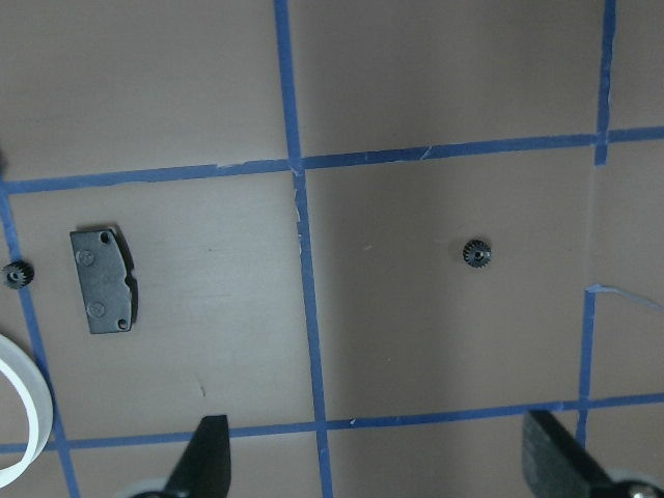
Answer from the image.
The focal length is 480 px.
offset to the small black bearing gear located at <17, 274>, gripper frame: Left by 27.7 centimeters, up by 1.1 centimeters and forward by 23.7 centimeters
